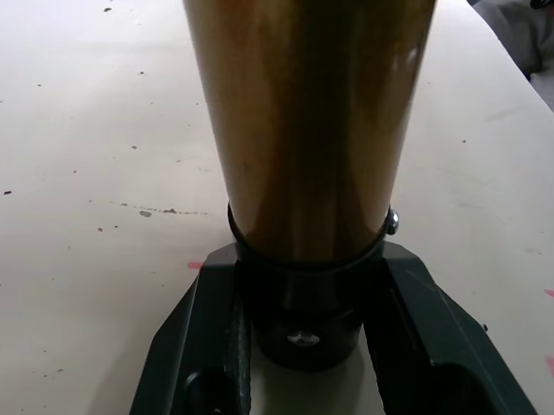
1. What is the distance between the camera and point (x=458, y=234)?
1) 66mm
2) 223mm
3) 36mm
4) 121mm
4) 121mm
2. How much distance lies between point (x=243, y=223) and point (x=243, y=388), point to point?
1) 16mm
2) 48mm
3) 84mm
4) 28mm
4) 28mm
3. How far back from the lens is point (x=243, y=388)?
1) 529mm
2) 64mm
3) 129mm
4) 261mm
2) 64mm
4. Say the depth of point (x=158, y=241).
1) 55mm
2) 114mm
3) 27mm
2) 114mm
